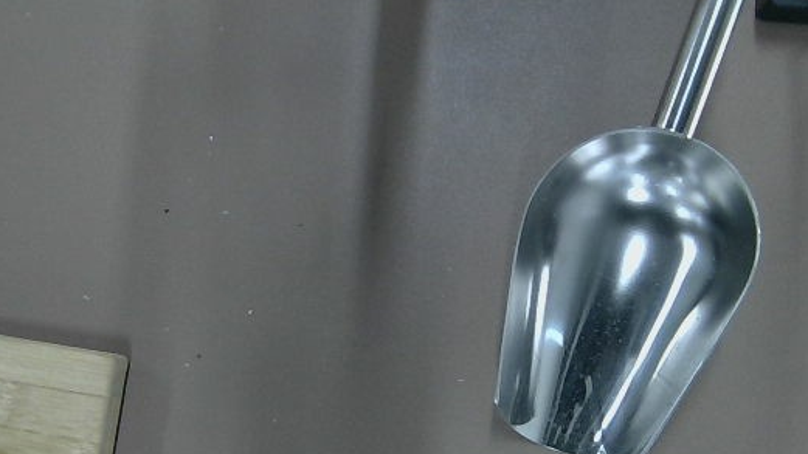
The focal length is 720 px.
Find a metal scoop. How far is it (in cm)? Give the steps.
Position in the image: (635, 259)
Opposite edges: (575, 150), (758, 249)
Apparent size = √((758 - 575)² + (249 - 150)²) = 208 px
Actual size ≈ 8.5 cm
Distance = focal length · actual size / apparent size = 720 · 8.5 / 208 = 29.4 cm
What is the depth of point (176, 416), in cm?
35.7
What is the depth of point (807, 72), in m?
0.340
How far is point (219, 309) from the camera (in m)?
0.359
